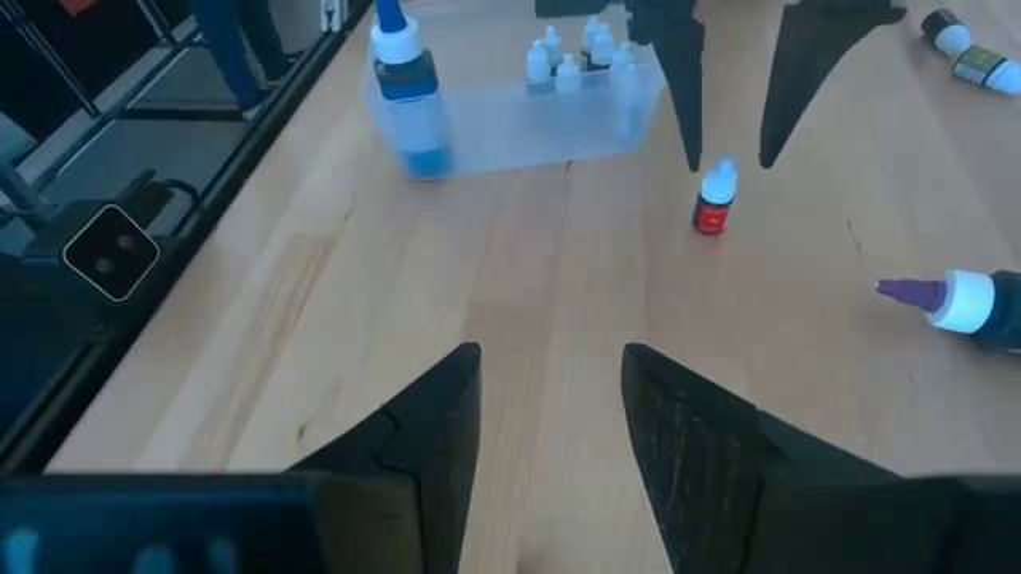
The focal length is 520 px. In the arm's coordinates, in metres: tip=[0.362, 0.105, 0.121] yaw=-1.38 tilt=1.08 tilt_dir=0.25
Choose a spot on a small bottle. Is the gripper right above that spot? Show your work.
Small bottle: pixel (536, 61)
Going straight down, the gripper lands at: (570, 542)
Gap right in the image ≈ -0.001 m
Gap up in the image ≈ 0.296 m
Image right, in the arm's axes = (cos(yaw), sin(yaw)) = (cos(-1.38), sin(-1.38)) = (0.190, -0.982)
Image up, in the arm's axes = (-sin(yaw), cos(yaw)) = (0.982, 0.190)
Move = gap right * image right + gap up * image up = -0.001 * (0.190, -0.982) + 0.296 * (0.982, 0.190) = (0.290, 0.057) m
Target = tip + move = (0.362, 0.105) + (0.290, 0.057) = (0.652, 0.162) m
Distance to move = sqrt(0.290^2 + 0.057^2) = 0.296 m
Lined up (within 0.02 m)? 0.296 >= 0.02, so no
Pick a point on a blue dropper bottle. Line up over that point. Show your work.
Blue dropper bottle: pixel (406, 69)
Going straight down, the gripper lands at: (570, 542)
Gap right in the image ≈ -0.075 m
Gap up in the image ≈ 0.225 m
Image right, in the arm's axes = (cos(yaw), sin(yaw)) = (cos(-1.38), sin(-1.38)) = (0.190, -0.982)
Image up, in the arm's axes = (-sin(yaw), cos(yaw)) = (0.982, 0.190)
Move = gap right * image right + gap up * image up = -0.075 * (0.190, -0.982) + 0.225 * (0.982, 0.190) = (0.207, 0.116) m
Target = tip + move = (0.362, 0.105) + (0.207, 0.116) = (0.569, 0.221) m
Distance to move = sqrt(0.207^2 + 0.116^2) = 0.237 m
Already lined up (within 0.02 m)? 0.237 >= 0.02, so no
